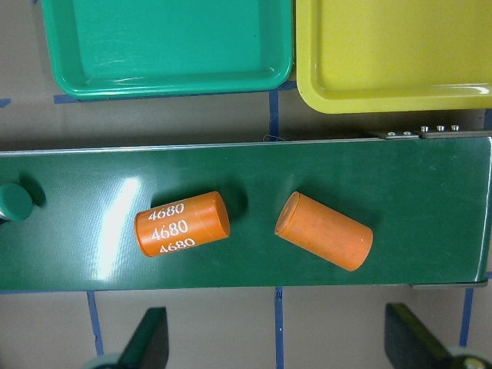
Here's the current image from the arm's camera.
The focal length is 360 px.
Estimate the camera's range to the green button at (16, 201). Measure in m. 0.347 m
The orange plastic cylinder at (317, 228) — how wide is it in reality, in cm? 4.4 cm
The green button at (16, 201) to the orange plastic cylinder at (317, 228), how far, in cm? 29.0 cm
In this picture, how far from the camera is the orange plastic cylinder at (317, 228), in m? 0.324 m
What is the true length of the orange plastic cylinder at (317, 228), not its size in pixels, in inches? 3.4 in
